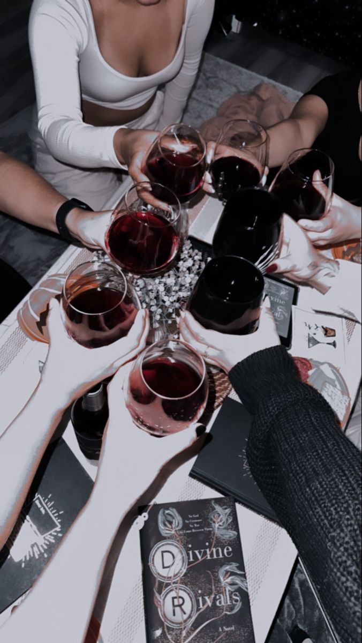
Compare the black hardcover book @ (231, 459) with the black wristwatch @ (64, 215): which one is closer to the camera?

the black hardcover book

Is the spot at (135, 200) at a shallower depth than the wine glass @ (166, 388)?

no

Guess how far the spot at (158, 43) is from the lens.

~138.2 cm

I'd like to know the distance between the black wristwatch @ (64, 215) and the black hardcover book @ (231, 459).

~47.0 cm

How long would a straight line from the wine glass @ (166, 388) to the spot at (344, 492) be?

~22.9 cm

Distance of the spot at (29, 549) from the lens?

~88.6 cm

